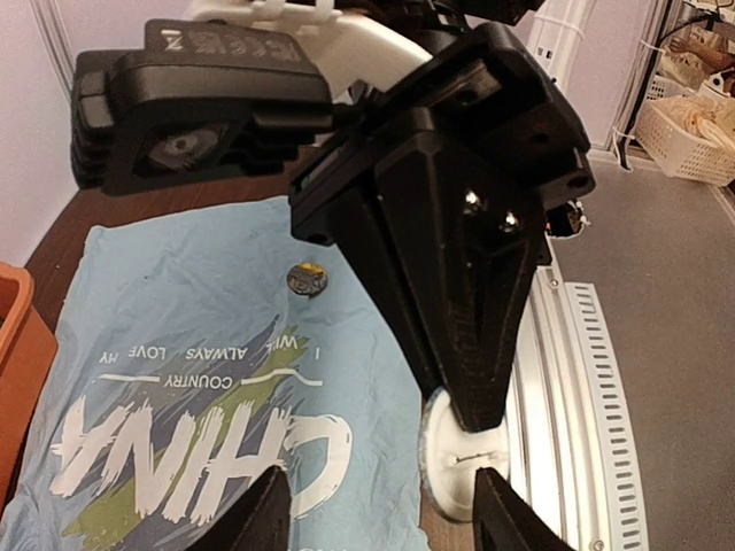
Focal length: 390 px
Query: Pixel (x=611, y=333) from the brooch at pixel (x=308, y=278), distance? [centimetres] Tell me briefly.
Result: Approximately 33.4 cm.
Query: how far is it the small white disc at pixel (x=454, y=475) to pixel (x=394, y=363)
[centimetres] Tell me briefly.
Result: It's about 25.8 cm.
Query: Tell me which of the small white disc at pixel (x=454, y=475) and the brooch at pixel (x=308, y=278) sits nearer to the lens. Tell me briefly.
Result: Should be the small white disc.
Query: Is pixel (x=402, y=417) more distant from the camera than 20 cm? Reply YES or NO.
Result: YES.
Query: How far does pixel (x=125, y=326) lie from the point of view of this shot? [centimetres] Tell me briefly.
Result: Pixel (x=125, y=326) sits about 37.6 cm away.
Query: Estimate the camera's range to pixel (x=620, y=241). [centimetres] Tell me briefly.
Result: I'd estimate 44.6 cm.
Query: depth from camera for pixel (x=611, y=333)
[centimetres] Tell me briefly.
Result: It's roughly 36.0 cm from the lens.
